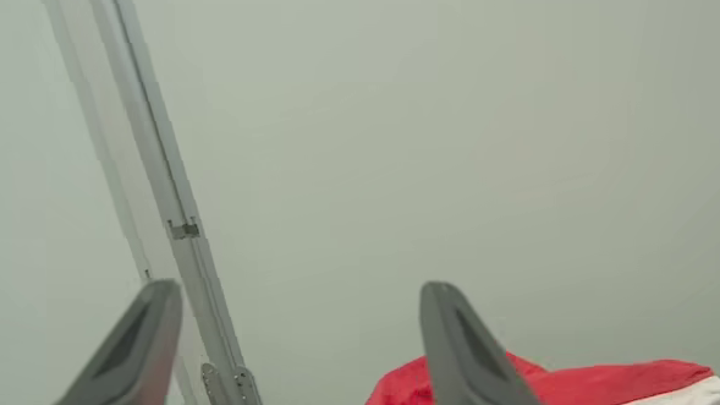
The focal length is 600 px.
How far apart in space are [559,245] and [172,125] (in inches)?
19.40

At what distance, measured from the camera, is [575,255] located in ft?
2.20

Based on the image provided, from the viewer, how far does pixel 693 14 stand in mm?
582

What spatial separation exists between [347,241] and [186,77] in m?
0.29

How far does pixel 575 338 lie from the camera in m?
0.69

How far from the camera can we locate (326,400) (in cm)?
83.6

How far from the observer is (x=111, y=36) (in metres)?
0.70

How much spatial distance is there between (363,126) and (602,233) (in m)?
0.28

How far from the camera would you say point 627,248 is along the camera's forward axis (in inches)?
25.65

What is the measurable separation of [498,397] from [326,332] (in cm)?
73.5

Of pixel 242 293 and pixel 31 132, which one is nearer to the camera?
pixel 31 132

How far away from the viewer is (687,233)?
2.070ft

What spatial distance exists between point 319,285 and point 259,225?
112 millimetres

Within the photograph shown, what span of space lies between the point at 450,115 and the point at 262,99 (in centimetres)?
22.3

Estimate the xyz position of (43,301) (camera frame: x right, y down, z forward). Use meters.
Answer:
(-0.316, 0.097, 0.559)

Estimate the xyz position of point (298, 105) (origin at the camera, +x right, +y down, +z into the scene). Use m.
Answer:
(-0.073, -0.113, 0.717)

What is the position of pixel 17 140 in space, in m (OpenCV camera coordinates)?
(-0.330, -0.063, 0.551)

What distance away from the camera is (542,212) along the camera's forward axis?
0.67 metres

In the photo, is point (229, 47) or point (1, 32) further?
point (229, 47)

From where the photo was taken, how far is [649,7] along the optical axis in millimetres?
590
